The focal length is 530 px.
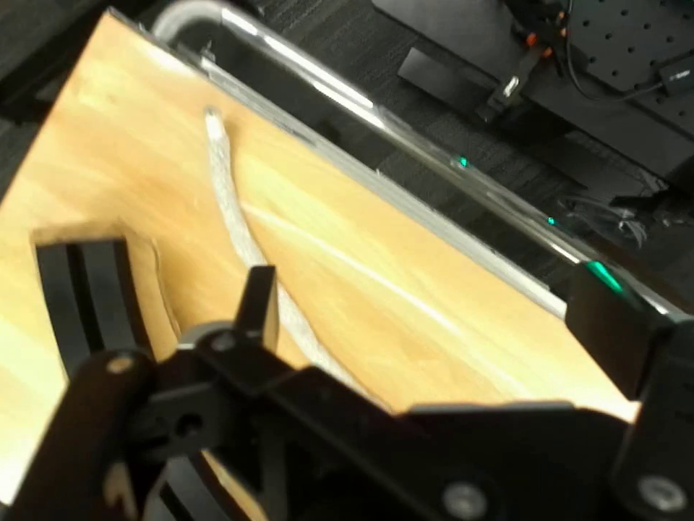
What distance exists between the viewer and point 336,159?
43.9cm

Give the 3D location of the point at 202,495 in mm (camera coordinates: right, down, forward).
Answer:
(-112, 183, 413)

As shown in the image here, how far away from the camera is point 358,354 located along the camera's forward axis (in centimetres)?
46.0

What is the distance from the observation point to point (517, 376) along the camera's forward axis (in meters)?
0.443

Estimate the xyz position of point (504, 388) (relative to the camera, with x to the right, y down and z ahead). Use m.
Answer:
(0.132, 0.108, 0.446)

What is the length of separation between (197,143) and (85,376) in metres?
0.381

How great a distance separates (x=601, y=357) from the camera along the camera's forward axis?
0.145 meters

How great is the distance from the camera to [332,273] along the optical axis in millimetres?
452

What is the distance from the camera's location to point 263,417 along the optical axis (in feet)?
0.321

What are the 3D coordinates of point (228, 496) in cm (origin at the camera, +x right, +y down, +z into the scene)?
(-9.6, 19.1, 42.8)

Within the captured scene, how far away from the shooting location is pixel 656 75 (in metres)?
0.519

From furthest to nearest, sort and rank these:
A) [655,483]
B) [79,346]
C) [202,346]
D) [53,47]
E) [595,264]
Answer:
[53,47] > [79,346] > [595,264] > [202,346] > [655,483]

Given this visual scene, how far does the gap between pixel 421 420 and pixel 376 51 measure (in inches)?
54.33

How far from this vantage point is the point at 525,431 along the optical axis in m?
0.089

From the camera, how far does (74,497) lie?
0.239 feet

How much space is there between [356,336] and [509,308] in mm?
129

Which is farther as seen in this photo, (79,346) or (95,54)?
(95,54)

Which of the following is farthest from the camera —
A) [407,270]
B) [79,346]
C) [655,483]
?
[407,270]

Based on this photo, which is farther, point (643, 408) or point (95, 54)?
point (95, 54)

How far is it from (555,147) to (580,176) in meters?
0.090

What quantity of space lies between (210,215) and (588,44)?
0.401 m
